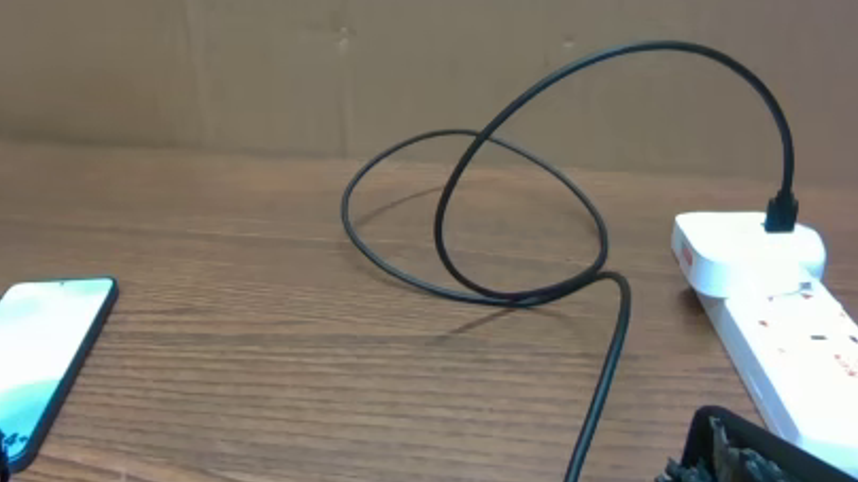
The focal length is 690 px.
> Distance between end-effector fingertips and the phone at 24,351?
approximately 0.362 meters
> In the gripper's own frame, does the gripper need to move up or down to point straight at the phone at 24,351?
down
